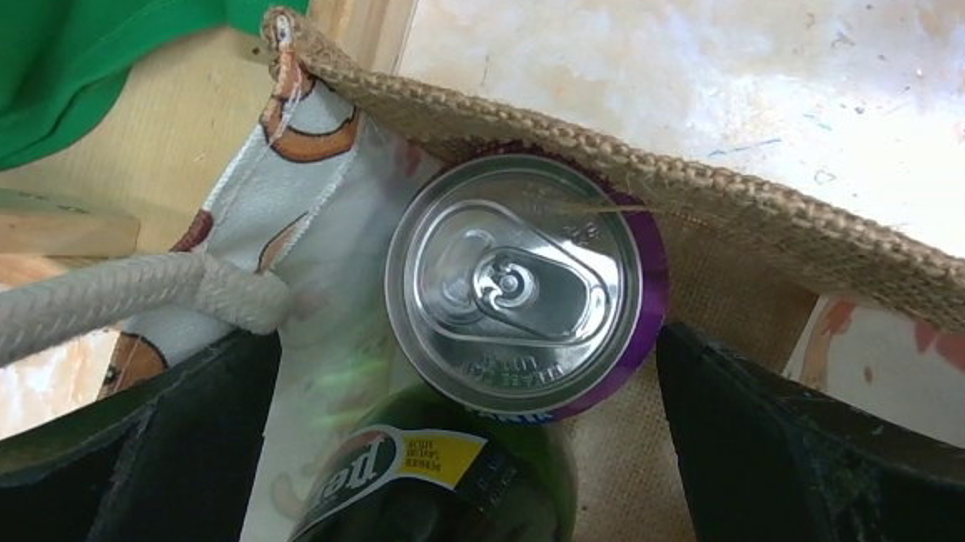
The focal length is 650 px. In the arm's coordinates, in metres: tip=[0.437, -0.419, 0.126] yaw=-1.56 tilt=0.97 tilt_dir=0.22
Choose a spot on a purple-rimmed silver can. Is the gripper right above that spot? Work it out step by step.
Purple-rimmed silver can: pixel (525, 287)
Going straight down, the gripper lands at: (468, 339)
Error right in the picture ≈ 0.017 m
Error up in the picture ≈ 0.012 m
Picture right, in the arm's axes = (cos(yaw), sin(yaw)) = (cos(-1.56), sin(-1.56)) = (0.011, -1.000)
Picture up, in the arm's axes = (-sin(yaw), cos(yaw)) = (1.000, 0.011)
Move = error right · picture right + error up · picture up = 0.017 · (0.011, -1.000) + 0.012 · (1.000, 0.011) = (0.012, -0.017) m
New position = tip + move = (0.437, -0.419) + (0.012, -0.017) = (0.449, -0.436) m
Distance to move = √(0.012² + (-0.017)²) = 0.021 m
Lined up (within 0.02 m)? 0.021 ≥ 0.02, so no
